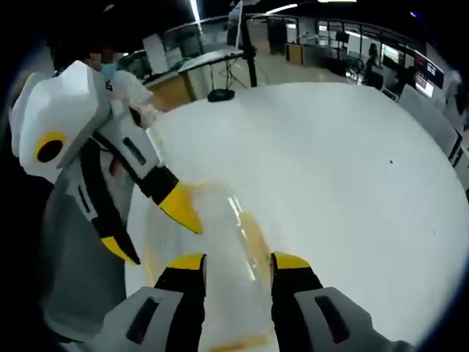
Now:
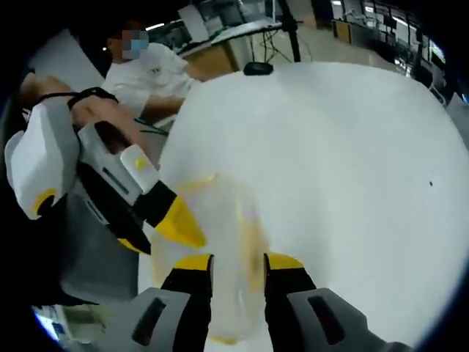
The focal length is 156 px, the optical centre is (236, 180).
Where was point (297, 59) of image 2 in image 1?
[253, 84]
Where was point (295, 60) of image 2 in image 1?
[252, 85]
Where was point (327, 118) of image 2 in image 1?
[288, 129]
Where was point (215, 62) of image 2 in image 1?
[175, 94]
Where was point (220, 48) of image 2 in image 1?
[180, 79]
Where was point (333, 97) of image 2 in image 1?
[291, 111]
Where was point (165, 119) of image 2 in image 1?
hidden
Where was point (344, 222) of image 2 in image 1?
[323, 206]
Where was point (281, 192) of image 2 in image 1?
[261, 194]
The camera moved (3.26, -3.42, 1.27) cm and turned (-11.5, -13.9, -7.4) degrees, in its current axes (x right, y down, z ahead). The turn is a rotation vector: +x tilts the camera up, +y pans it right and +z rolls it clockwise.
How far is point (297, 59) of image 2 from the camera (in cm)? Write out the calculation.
Match in image 1: (253, 84)
Lens distortion: too large to triangulate
Estimated depth ≈ 54.7 cm
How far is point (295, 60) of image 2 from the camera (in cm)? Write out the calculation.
Match in image 1: (252, 85)
Lens distortion: too large to triangulate
Estimated depth ≈ 55.6 cm
